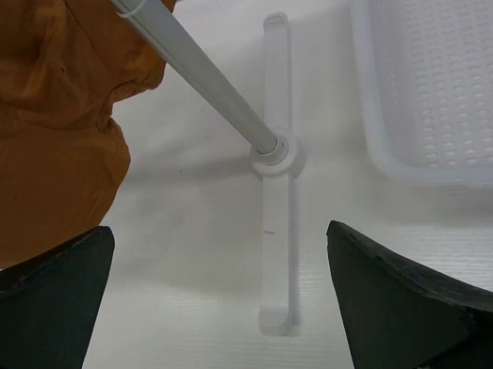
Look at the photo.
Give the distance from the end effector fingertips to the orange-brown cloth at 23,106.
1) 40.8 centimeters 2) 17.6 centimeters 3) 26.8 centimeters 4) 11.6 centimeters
2
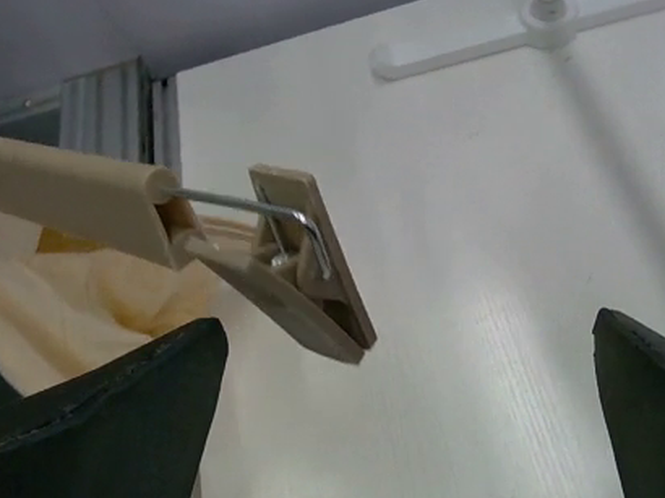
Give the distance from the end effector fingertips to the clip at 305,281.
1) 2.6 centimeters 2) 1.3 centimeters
1
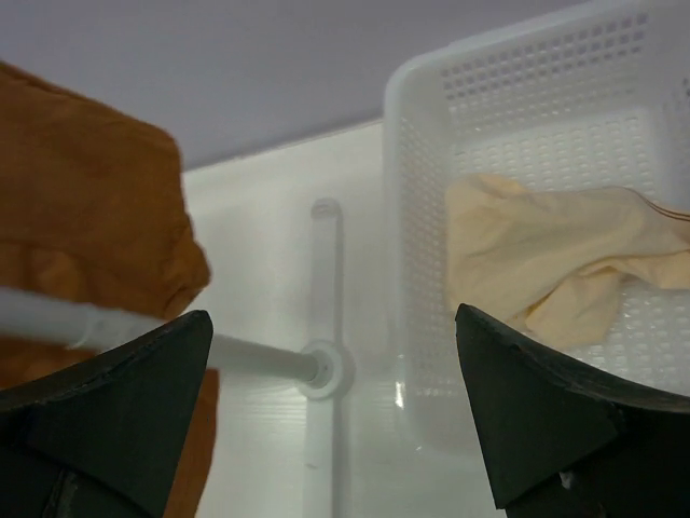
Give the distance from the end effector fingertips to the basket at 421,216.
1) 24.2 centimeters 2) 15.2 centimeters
1
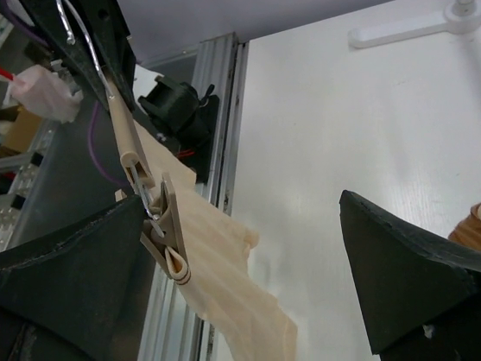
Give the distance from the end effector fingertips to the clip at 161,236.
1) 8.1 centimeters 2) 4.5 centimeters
2
